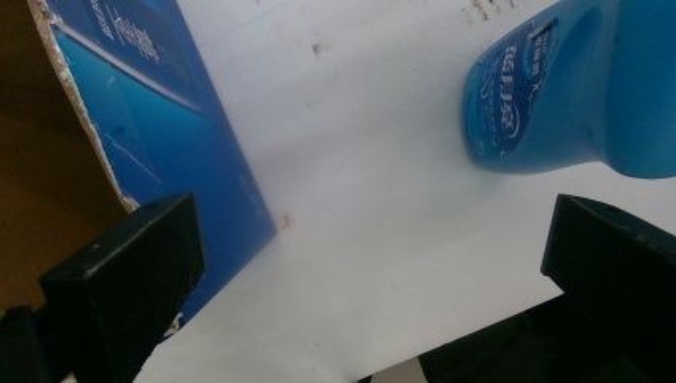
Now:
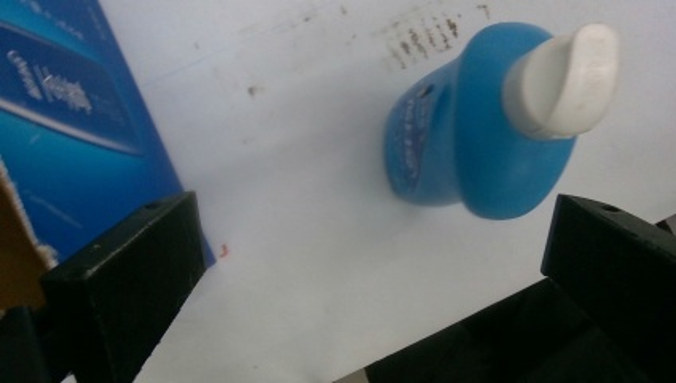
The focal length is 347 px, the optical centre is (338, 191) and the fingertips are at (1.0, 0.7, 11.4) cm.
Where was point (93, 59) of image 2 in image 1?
[154, 8]
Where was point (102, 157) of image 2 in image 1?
[174, 112]
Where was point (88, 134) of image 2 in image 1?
[159, 86]
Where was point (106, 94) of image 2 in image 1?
[170, 47]
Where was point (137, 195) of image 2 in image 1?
[208, 158]
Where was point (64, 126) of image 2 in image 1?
[137, 73]
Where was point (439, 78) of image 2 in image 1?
[571, 7]
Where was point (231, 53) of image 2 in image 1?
[295, 7]
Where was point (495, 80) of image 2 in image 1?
out of view
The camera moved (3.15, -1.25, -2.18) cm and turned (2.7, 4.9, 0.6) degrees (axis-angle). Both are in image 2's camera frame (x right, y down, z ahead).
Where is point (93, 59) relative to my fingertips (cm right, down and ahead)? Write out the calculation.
Same point in image 1: (154, 8)
Lens distortion: small
With the camera's turn undone = (154, 8) rotated by (-2.7, -4.9, -0.6) degrees = (117, 22)
Parallax in y = 22 − 59 = -37 px
Pixels from centre = 22 − 191 = -169 px
Depth = (focal length × move down − pixels from centre × move ahead) / parallax = (347 × (-1.25) − (-169) × (-2.18)) / (-37) = (-433.75 − 368.42) / (-37) = -802.17 / (-37) = 21.7 cm
Right of the camera ≈ -15.5 cm
Down from the camera ≈ -8.3 cm
From the fingertips = (right, down, depth) − fingertips = (-15.5, -8.3, 21.7) − (1.0, 0.7, 11.4) = (-16.5, -9.0, 10.3) cm
Would the fingertips close on that exact spot? no
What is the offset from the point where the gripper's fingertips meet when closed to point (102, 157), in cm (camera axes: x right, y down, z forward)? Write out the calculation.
Same point in image 1: (174, 112)
Lens distortion: small
With the camera's turn undone = (174, 112) rotated by (-2.7, -4.9, -0.6) degrees = (137, 128)
Parallax in x = 137 − 102 = 35 px
Pixels from centre = 137 − 338 = -201 px
Depth = (focal length × move right − pixels from centre × move ahead) / parallax = (347 × 3.15 − (-201) × (-2.18)) / 35 = (1093.05 − 438.18) / 35 = 654.87 / 35 = 18.7 cm
Right of the camera ≈ -12.9 cm
Down from the camera ≈ -1.9 cm
From the fingertips = (right, down, depth) − fingertips = (-12.9, -1.9, 18.7) − (1.0, 0.7, 11.4) = (-13.9, -2.6, 7.3) cm
Would the fingertips close on that exact spot? no
